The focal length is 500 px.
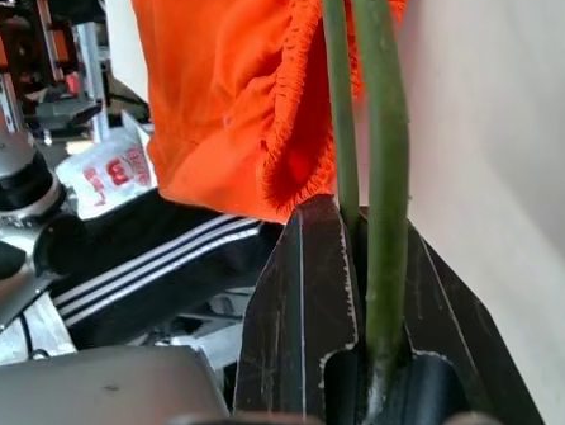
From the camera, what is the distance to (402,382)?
0.062 metres

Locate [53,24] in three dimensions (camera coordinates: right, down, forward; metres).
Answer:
(-0.143, -0.118, 0.313)

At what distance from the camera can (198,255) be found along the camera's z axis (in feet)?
2.302

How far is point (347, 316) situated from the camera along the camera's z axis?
0.062 meters

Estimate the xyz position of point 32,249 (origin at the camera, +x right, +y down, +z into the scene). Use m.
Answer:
(-0.230, 0.033, 0.474)

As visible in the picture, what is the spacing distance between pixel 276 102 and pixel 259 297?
0.109 meters

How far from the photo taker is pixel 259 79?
181 millimetres

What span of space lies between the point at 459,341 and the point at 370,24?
0.040m

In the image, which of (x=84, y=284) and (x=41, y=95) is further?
(x=84, y=284)

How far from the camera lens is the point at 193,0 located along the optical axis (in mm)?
241

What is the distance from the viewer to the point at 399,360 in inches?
2.43

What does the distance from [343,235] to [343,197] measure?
0.010m

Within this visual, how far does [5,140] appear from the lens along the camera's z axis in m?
0.389

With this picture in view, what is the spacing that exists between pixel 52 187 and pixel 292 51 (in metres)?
0.374

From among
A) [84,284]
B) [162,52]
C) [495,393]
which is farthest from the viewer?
[84,284]

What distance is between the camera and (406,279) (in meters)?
0.068

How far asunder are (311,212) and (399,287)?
23 mm

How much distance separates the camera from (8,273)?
0.473 metres

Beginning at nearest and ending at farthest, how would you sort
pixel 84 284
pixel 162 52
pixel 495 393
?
pixel 495 393
pixel 162 52
pixel 84 284

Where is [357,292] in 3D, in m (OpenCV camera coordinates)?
(0.010, 0.010, 0.066)

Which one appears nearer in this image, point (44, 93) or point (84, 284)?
point (44, 93)
